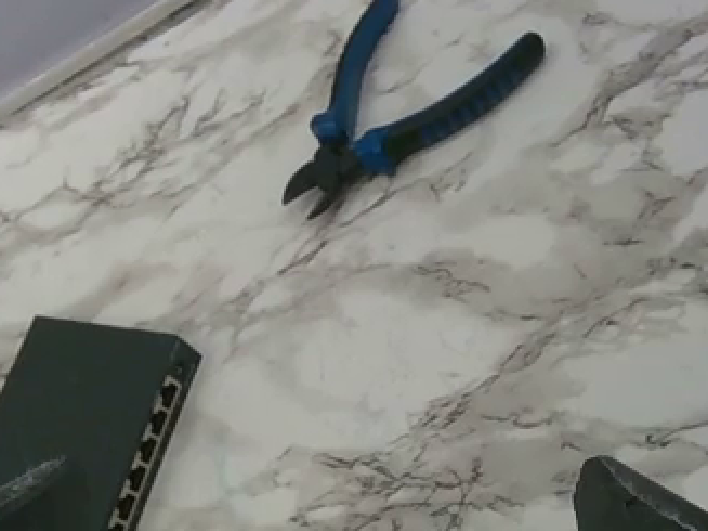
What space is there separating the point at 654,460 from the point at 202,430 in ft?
0.70

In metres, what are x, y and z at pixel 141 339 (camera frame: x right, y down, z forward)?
(-0.107, 0.038, 0.428)

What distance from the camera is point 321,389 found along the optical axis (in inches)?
15.81

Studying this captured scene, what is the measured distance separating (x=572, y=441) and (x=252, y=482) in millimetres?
148

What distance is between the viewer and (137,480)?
0.40m

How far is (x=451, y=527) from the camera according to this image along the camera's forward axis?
34.2 centimetres

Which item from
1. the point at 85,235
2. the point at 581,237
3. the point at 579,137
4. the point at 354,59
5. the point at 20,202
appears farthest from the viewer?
the point at 20,202

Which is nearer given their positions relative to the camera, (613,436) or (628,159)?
(613,436)

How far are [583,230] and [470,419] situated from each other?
10.2cm

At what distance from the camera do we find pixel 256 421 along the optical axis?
15.96 inches

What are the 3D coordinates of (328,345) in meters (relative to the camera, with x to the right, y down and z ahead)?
(-0.013, 0.040, 0.413)

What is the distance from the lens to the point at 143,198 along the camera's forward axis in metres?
0.52

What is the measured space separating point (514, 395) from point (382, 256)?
0.10m

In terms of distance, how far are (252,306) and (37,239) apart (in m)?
0.18

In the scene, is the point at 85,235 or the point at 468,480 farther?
the point at 85,235

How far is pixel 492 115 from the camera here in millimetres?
447

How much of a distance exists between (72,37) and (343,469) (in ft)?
1.35

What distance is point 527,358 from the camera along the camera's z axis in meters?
0.37

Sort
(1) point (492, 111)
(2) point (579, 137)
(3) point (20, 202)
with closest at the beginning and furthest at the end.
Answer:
(2) point (579, 137) → (1) point (492, 111) → (3) point (20, 202)

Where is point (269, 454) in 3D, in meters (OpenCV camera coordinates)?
(-0.040, 0.089, 0.394)

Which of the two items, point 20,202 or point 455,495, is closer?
point 455,495

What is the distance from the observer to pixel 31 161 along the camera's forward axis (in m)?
0.58

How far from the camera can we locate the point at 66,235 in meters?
0.53
